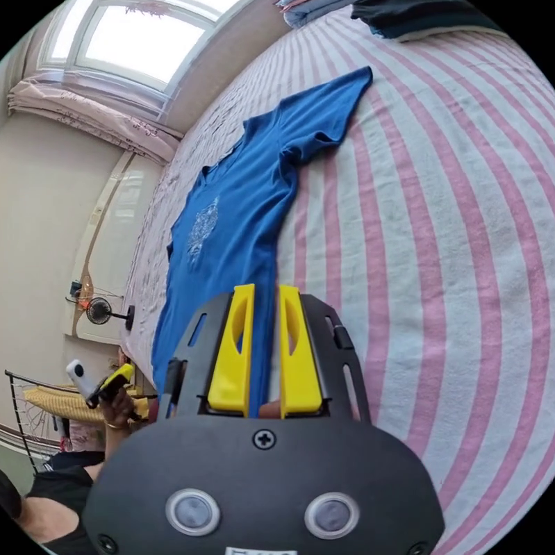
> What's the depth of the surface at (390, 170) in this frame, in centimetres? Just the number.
19
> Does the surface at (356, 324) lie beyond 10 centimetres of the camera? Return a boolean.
true
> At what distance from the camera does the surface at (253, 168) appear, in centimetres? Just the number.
43
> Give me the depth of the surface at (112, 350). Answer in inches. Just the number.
73
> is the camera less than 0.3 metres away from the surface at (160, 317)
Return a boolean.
false
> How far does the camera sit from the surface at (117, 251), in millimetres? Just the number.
2033
